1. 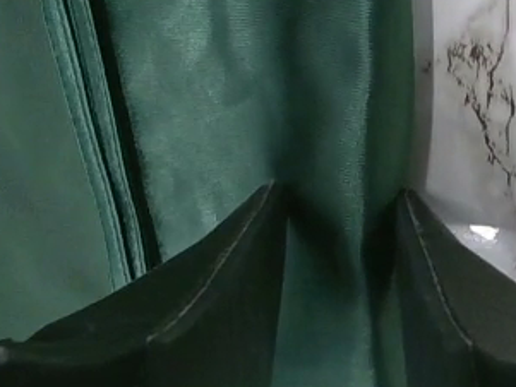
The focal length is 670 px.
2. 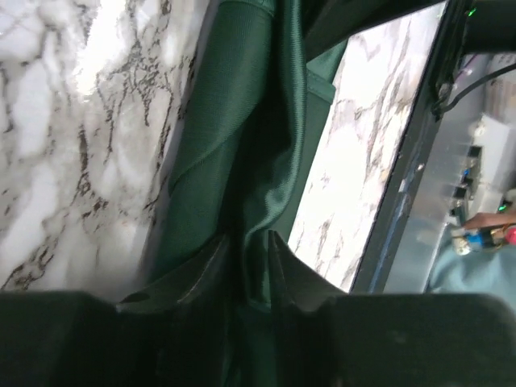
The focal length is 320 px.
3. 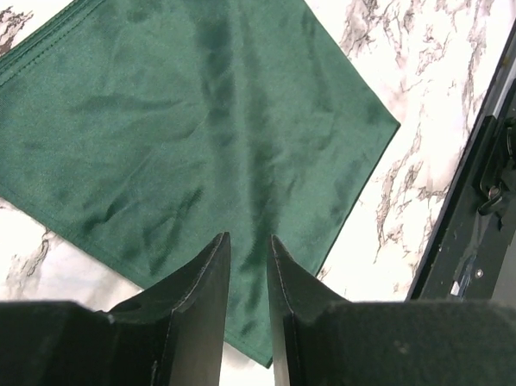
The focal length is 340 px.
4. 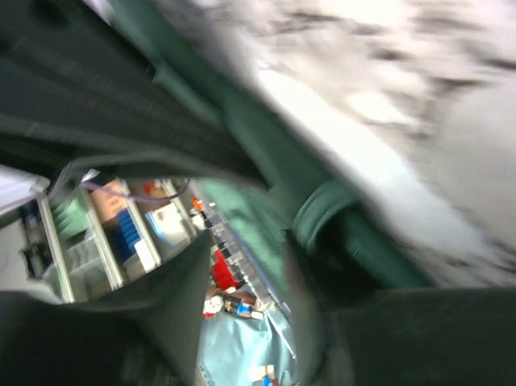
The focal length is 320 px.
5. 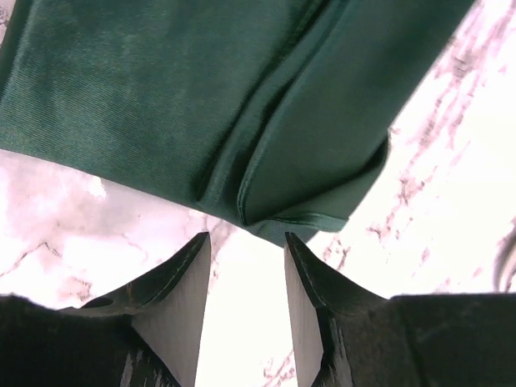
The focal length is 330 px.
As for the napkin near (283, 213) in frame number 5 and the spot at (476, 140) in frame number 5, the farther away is the spot at (476, 140) in frame number 5.
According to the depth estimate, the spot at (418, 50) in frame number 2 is 31.1 cm from the camera.
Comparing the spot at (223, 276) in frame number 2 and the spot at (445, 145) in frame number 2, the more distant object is the spot at (445, 145) in frame number 2.
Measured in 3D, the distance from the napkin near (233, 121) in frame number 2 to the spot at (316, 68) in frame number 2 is 6.0 cm.
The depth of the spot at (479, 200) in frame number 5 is 27.3 cm.
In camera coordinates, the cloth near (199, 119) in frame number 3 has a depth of 23.5 cm.
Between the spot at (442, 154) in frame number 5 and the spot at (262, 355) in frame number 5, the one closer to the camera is the spot at (442, 154) in frame number 5.
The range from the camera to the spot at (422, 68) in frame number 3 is 36.4 cm.
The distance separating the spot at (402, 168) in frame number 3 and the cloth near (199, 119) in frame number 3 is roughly 21.8 cm.
